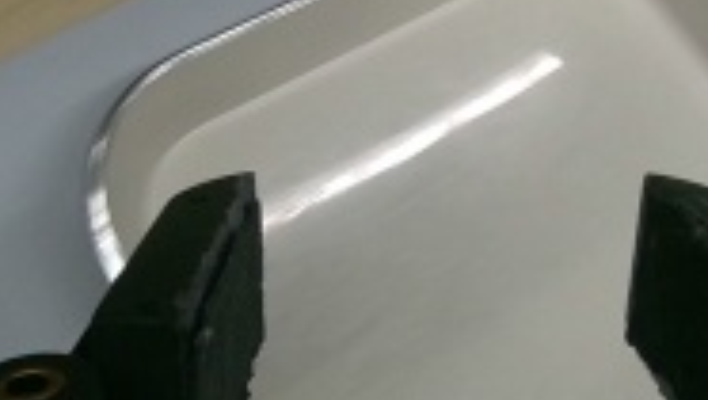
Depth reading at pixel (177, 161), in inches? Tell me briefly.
Close to 7.2 inches.
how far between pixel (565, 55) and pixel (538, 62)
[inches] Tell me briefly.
My estimate is 0.3 inches.
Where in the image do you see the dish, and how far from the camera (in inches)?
(485, 169), 7.5 inches
